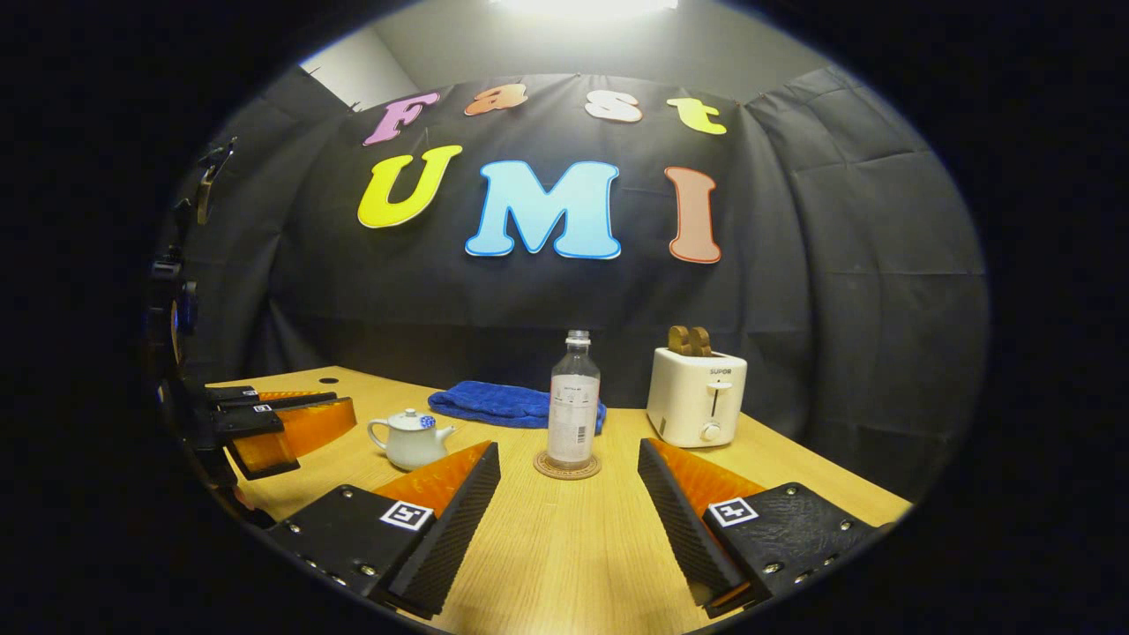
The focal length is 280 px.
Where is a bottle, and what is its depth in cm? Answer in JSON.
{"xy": [573, 406], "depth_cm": 30.9}
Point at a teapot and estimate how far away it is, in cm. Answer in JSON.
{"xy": [410, 438], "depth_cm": 24.9}
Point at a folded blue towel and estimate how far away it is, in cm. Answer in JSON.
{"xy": [498, 401], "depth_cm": 48.8}
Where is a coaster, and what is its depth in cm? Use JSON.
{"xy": [568, 466], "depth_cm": 31.2}
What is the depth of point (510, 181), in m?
0.601
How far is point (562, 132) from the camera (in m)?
0.623
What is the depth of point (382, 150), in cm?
61.3
